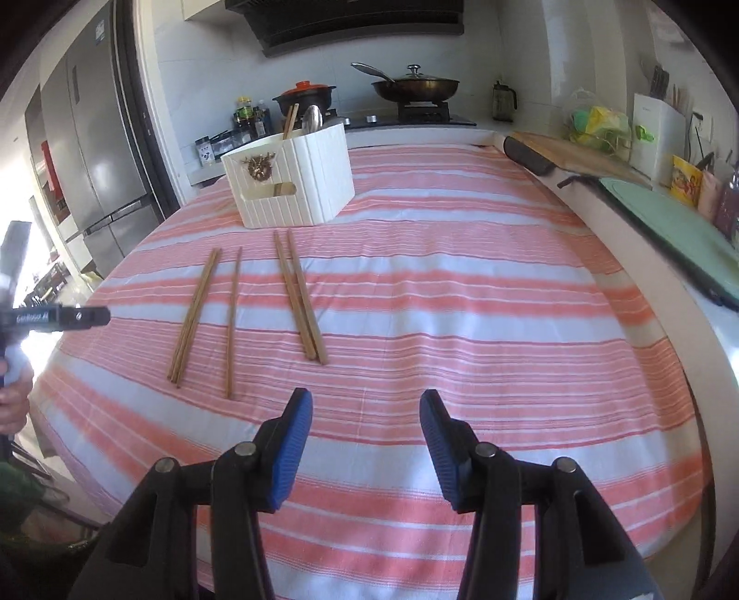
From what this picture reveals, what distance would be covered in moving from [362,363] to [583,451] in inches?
6.36

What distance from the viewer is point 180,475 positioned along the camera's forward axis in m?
0.062

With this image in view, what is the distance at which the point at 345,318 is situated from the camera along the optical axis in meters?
0.230

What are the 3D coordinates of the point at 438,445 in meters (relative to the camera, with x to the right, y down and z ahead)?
(0.025, 0.043, 0.087)

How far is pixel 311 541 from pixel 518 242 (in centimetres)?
33.1

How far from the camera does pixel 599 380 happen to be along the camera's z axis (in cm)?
14.8

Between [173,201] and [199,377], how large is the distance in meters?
0.956

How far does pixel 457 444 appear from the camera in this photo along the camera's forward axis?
79mm

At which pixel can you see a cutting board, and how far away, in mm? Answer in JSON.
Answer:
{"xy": [573, 157], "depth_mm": 331}

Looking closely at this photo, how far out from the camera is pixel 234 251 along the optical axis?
1.140ft

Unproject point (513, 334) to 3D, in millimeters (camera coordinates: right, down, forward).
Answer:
(112, 12, 193)

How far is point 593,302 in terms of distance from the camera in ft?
0.655

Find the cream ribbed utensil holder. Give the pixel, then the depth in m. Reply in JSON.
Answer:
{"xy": [296, 185], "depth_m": 0.322}

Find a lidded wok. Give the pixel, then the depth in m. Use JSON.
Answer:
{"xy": [416, 86], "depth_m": 0.680}

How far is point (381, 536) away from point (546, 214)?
417mm

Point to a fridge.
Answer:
(93, 153)

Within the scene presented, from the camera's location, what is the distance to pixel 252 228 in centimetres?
39.7

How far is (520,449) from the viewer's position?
0.133 metres

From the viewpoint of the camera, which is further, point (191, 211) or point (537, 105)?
point (537, 105)

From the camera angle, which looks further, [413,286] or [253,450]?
[413,286]

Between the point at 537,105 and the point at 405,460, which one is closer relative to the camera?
the point at 405,460

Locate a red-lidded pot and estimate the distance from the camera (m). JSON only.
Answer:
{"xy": [305, 95], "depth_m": 0.779}
